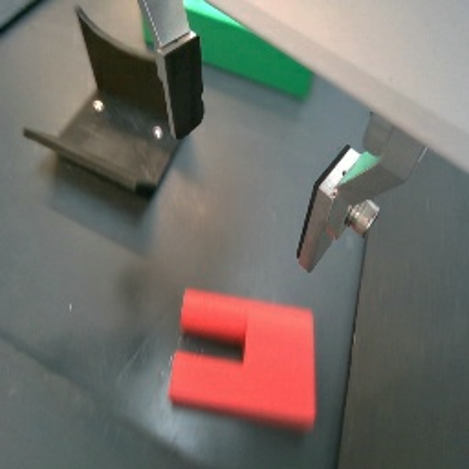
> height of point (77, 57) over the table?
0.00 metres.
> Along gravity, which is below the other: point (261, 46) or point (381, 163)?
Point (261, 46).
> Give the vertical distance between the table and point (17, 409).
0.03 metres.
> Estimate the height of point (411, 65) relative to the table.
0.20 metres.
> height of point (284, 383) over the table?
0.02 metres.
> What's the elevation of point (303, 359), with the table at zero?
0.02 metres.
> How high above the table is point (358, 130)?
0.00 metres.
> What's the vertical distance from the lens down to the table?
0.23 metres.
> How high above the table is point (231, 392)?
0.02 metres.
